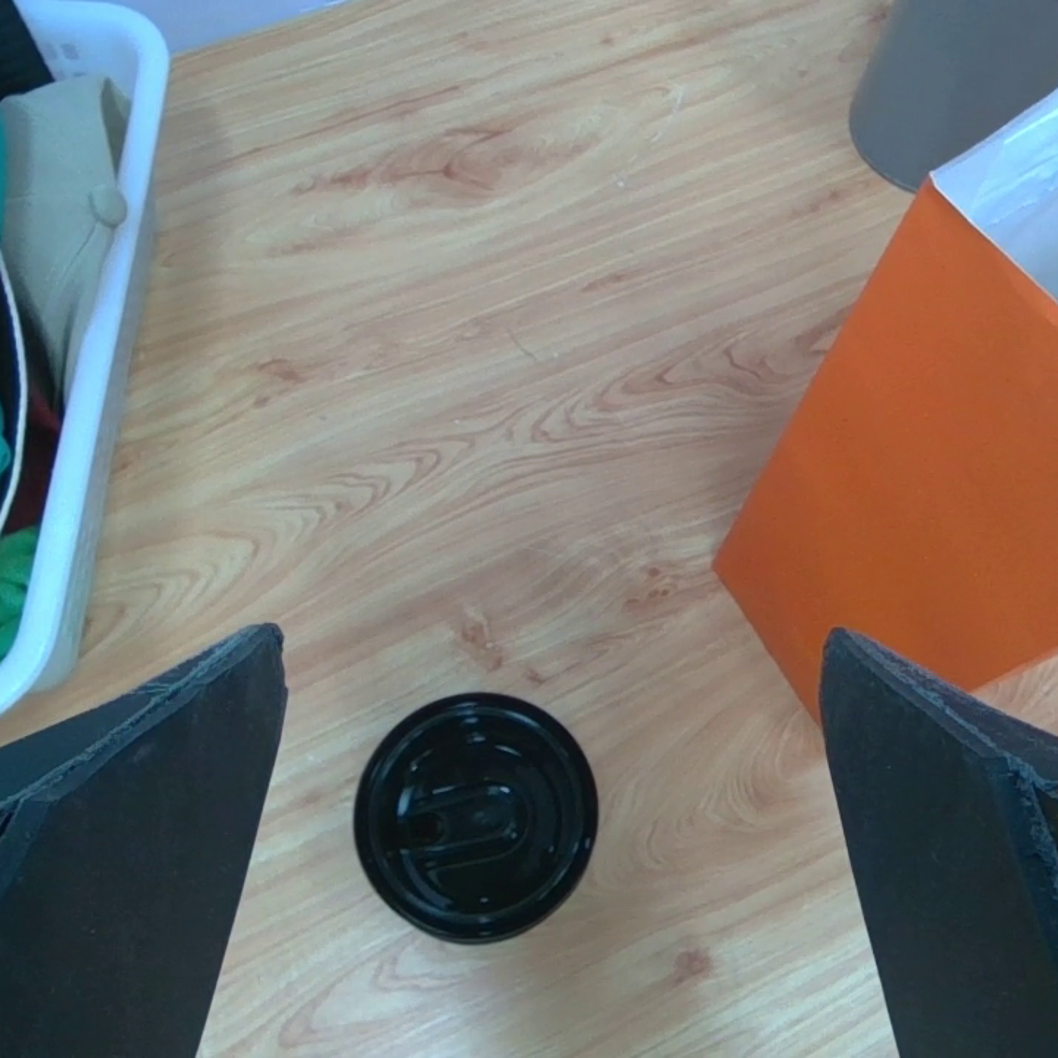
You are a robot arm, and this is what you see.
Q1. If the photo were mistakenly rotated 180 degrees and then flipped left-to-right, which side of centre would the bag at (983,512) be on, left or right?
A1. right

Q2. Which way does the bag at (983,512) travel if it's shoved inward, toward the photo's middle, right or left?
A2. left

